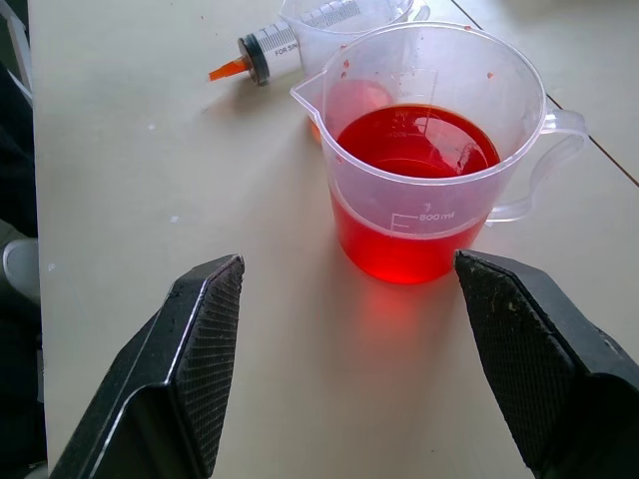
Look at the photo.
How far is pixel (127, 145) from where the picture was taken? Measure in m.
0.302 m
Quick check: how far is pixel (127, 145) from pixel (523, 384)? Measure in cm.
31.0 cm
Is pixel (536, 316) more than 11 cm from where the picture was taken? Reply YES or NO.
NO
